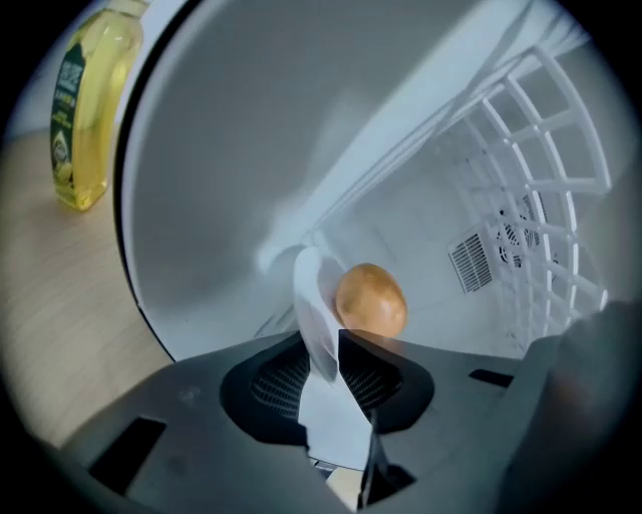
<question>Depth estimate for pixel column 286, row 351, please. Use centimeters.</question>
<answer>7.2 cm or so.</answer>
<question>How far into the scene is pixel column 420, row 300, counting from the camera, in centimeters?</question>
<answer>Roughly 19.6 cm from the viewpoint.</answer>
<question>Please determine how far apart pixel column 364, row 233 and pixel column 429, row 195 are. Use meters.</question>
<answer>Looks like 0.097 m.</answer>
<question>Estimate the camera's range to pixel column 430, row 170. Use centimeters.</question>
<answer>Its depth is about 14.7 cm.</answer>
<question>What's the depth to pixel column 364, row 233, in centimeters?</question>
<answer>Looks like 19.4 cm.</answer>
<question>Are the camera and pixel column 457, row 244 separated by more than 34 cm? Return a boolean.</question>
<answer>False</answer>
